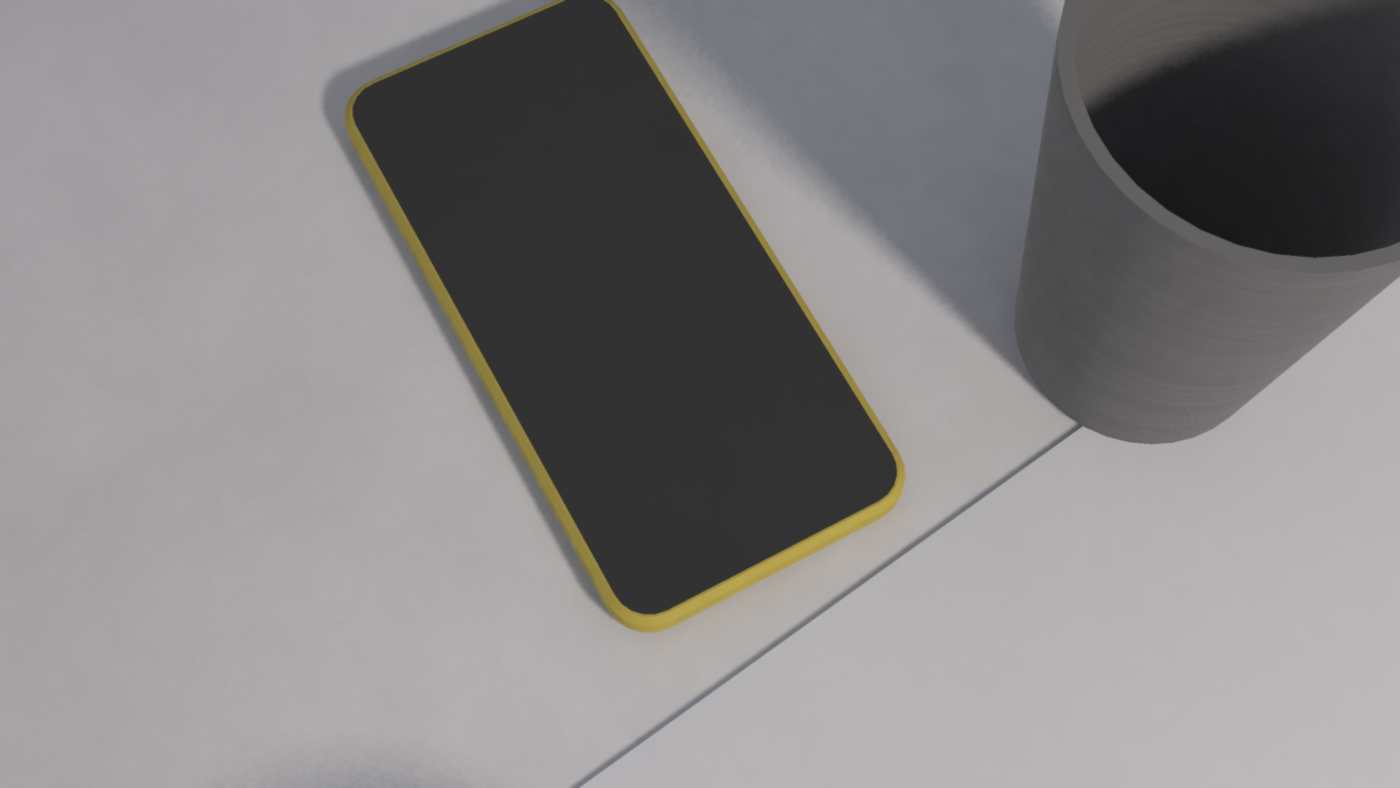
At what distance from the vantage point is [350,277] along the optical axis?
446mm

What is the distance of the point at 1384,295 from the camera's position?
452 millimetres

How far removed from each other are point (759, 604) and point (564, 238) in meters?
0.10

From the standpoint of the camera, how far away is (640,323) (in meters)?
0.43

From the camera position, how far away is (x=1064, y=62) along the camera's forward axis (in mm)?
345

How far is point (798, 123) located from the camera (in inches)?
18.37

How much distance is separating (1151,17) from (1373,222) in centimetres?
6.1

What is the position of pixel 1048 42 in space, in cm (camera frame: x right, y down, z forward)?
(8.6, -8.7, 47.8)

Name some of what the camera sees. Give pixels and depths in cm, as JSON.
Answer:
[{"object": "phone", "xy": [623, 311], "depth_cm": 43.6}]

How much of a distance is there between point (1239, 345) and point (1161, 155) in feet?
0.25

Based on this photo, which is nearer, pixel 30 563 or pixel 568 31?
pixel 30 563

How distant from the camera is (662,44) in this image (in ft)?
1.55

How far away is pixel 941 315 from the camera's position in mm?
448

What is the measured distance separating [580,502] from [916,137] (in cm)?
12.5

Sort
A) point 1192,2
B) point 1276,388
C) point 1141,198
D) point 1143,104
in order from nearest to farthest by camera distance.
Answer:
point 1141,198 < point 1192,2 < point 1143,104 < point 1276,388

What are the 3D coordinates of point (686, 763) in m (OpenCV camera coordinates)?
(-0.003, 0.077, 0.403)

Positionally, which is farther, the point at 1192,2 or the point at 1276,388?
the point at 1276,388

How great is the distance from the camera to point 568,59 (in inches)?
18.18
